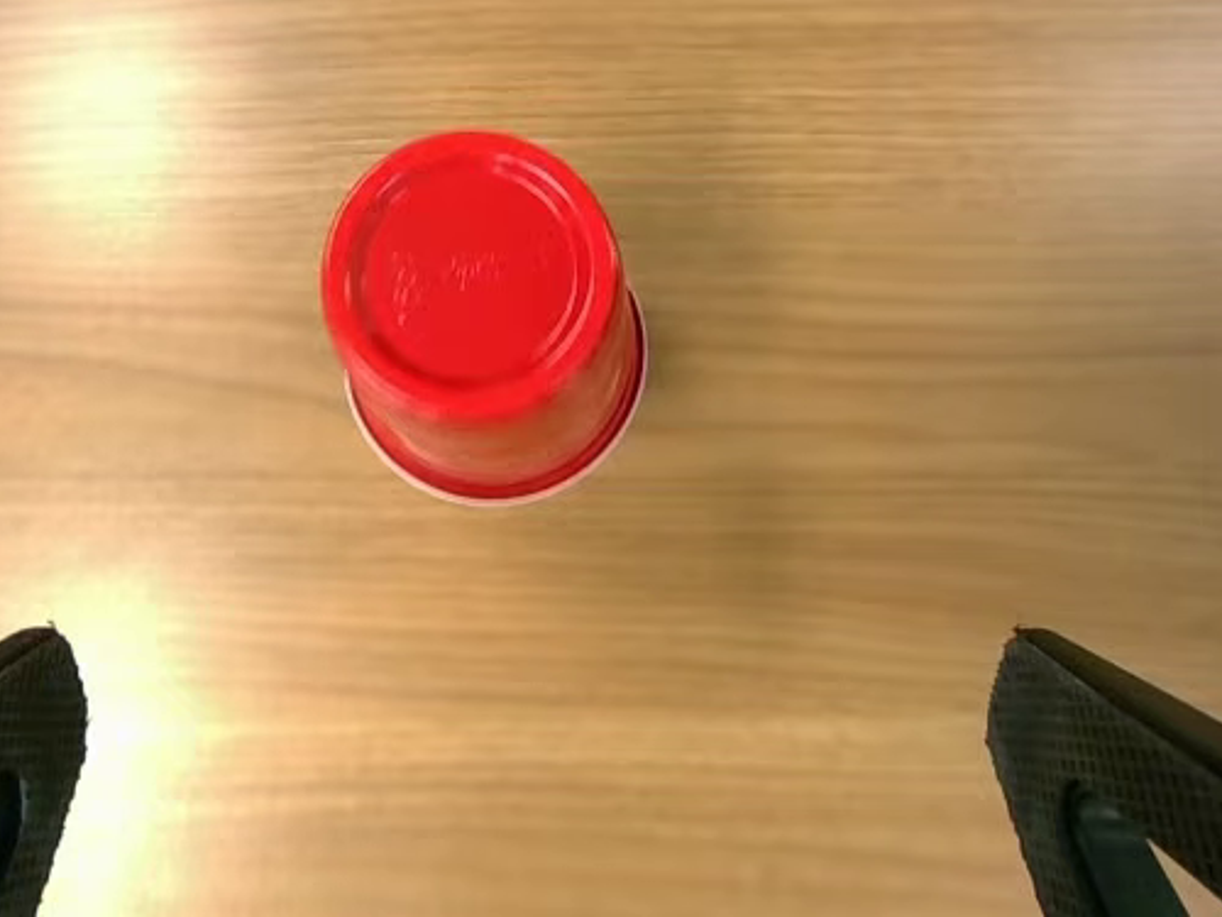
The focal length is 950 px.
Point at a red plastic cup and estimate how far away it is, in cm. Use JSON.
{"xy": [485, 319], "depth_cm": 19.4}
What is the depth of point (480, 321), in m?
0.194
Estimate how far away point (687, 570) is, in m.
0.296
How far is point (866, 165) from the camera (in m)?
0.317
